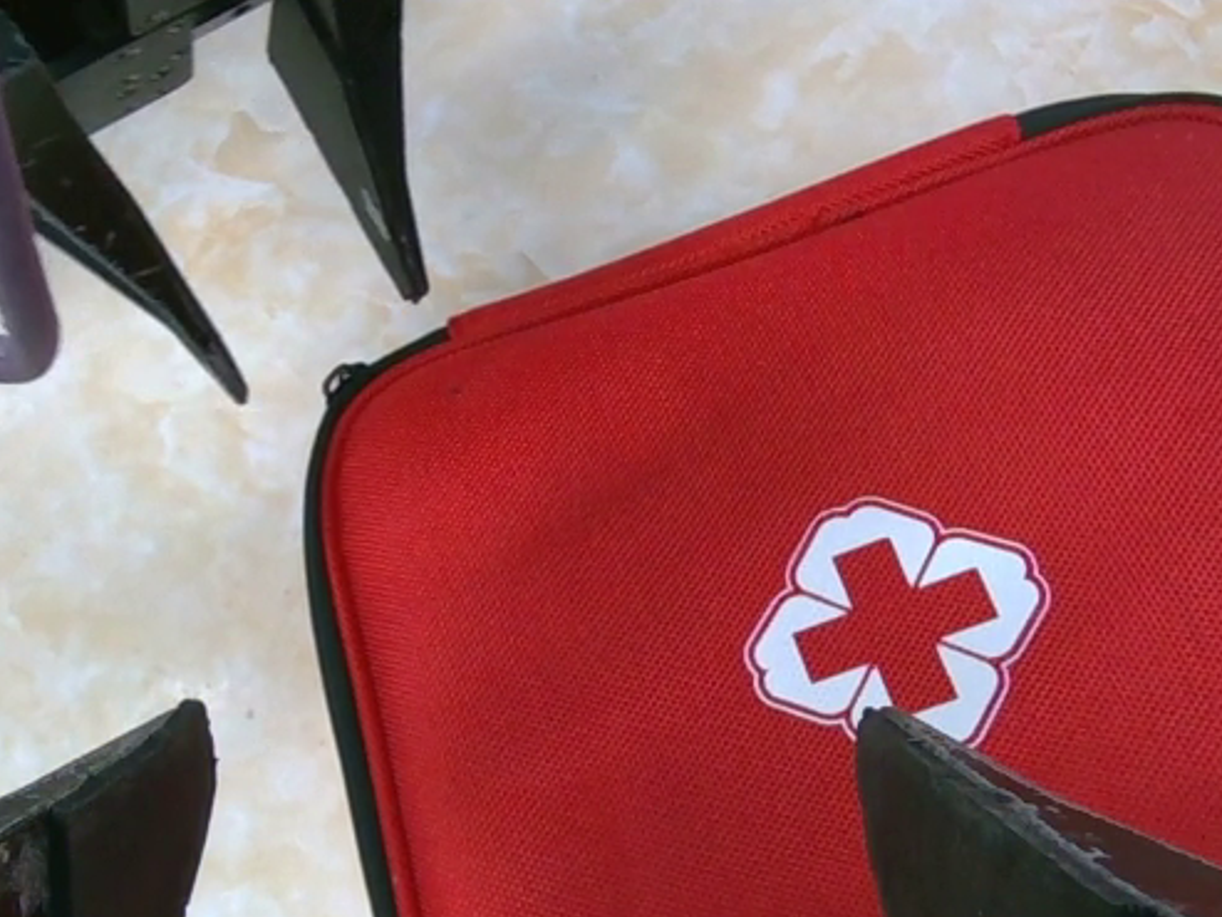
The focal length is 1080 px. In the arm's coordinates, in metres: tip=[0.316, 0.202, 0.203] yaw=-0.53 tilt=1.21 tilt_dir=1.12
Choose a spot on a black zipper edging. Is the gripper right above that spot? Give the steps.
Black zipper edging: at (1052, 117)
Spot straight below the gripper: (622, 815)
Error right in the picture ~ 0.114 m
Error up in the picture ~ 0.172 m
Picture right, in the arm's axes = (cos(yaw), sin(yaw)) = (cos(-0.53), sin(-0.53)) = (0.863, -0.506)
Picture up, in the arm's axes = (-sin(yaw), cos(yaw)) = (0.506, 0.863)
Move = error right * picture right + error up * picture up = 0.114 * (0.863, -0.506) + 0.172 * (0.506, 0.863) = (0.185, 0.091) m
Goal = tip + move = (0.316, 0.202) + (0.185, 0.091) = (0.501, 0.293) m
Length of the move = sqrt(0.185**2 + 0.091**2) = 0.206 m
Lined up (within 0.02 m)? 0.206 >= 0.02, so no
